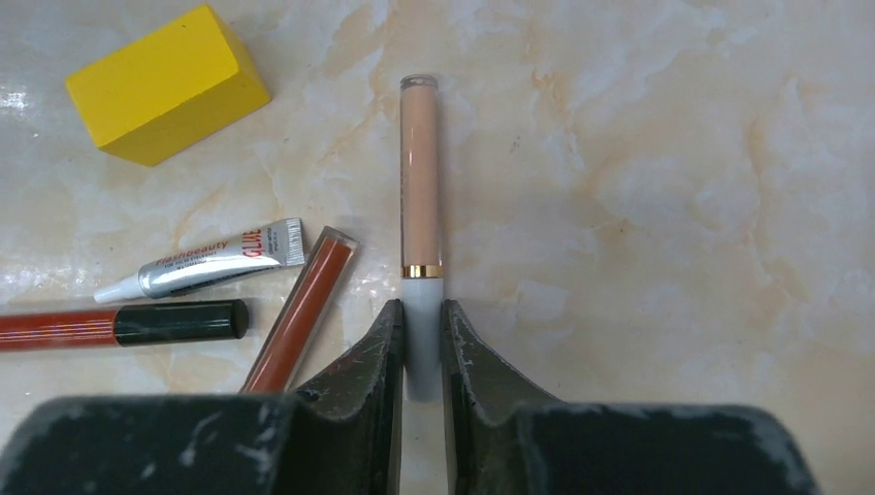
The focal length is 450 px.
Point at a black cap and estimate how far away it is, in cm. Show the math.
Location: (207, 320)
Edge pixels: (113, 326), (248, 317)
Size in pixels = sqrt((248 - 113)^2 + (326 - 317)^2) = 135 px
True size: about 4.2 cm
Depth = focal length * true size / size in pixels = 450 * 4.2 / 135 = 14.0 cm
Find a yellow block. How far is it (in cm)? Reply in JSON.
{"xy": [177, 85], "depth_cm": 13.3}
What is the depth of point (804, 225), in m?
0.150
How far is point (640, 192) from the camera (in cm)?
15.2
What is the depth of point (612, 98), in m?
0.154
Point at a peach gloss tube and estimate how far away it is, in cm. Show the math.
Location: (420, 177)
Edge pixels: (416, 74), (425, 401)
Size in pixels = sqrt((425 - 416)^2 + (401 - 74)^2) = 327 px
True size: about 10.7 cm
Depth = focal length * true size / size in pixels = 450 * 10.7 / 327 = 14.7 cm
